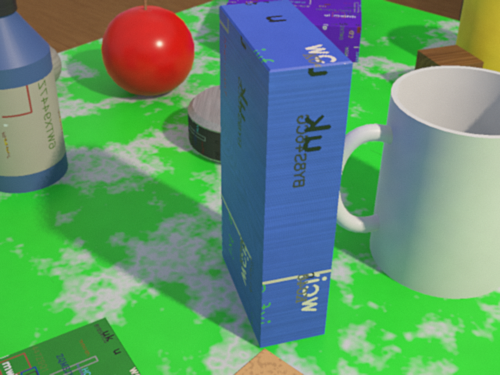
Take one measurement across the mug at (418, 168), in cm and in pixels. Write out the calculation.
Physical size ≈ 13.6 cm
Edges: (418, 69), (418, 291)
Apparent size = 291 - 69 = 222 px
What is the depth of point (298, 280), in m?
0.362
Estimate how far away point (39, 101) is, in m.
0.477
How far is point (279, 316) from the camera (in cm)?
37.2
